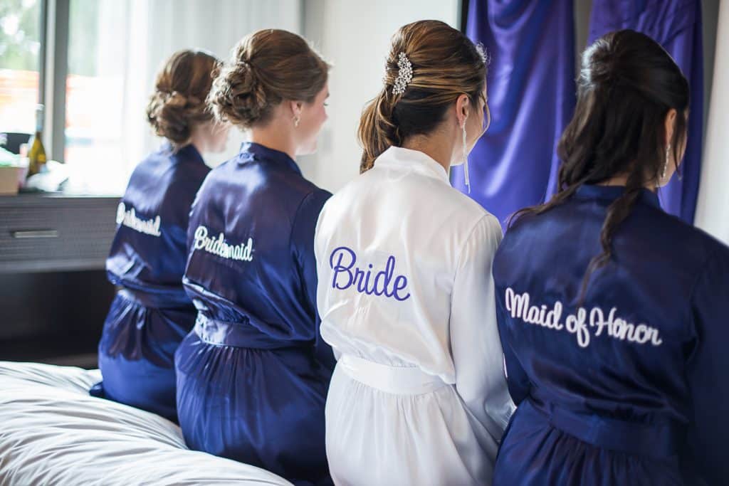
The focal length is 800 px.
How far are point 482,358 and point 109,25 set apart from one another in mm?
2758

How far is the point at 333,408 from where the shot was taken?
1548mm

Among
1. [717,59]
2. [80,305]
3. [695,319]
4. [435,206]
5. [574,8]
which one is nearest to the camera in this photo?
[695,319]

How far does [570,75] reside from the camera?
2.52 metres

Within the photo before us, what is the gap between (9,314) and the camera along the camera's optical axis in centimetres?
337

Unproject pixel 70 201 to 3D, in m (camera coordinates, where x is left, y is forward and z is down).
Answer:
(1.09, 2.96, -0.16)

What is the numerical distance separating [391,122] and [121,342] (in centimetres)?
112

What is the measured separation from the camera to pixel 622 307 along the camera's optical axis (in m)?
1.13

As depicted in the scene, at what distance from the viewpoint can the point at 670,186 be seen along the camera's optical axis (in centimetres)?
220

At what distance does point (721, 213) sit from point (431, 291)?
110 cm

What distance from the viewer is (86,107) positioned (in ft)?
11.7

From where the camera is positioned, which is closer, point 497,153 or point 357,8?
point 497,153

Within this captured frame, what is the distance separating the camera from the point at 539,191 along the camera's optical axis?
263 centimetres

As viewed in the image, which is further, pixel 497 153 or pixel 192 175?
pixel 497 153

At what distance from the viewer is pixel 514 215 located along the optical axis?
4.33ft

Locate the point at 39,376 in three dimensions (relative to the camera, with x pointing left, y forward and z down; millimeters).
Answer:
(927, 2283, 382)

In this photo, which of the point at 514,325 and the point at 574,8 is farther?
the point at 574,8

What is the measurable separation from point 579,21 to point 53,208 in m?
1.97

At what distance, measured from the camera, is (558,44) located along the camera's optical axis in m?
2.55

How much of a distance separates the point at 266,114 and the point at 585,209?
89 cm

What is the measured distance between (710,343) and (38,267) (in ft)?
8.09

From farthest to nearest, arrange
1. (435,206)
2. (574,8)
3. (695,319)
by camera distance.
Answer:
(574,8) > (435,206) > (695,319)

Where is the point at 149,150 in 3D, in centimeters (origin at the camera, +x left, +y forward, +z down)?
(97, 360, -42)
